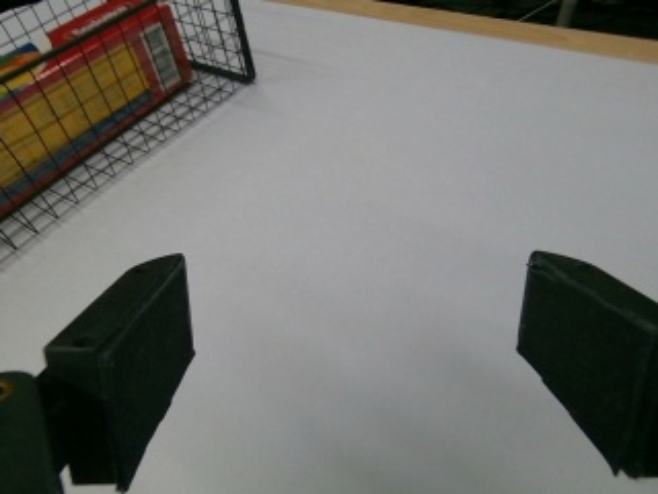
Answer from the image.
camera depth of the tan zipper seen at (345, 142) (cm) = tan zipper not visible
depth reading for the basket seen at (15, 132) (cm) = 24.9
sensor-to-point (585, 202) distance (cm) = 23.3
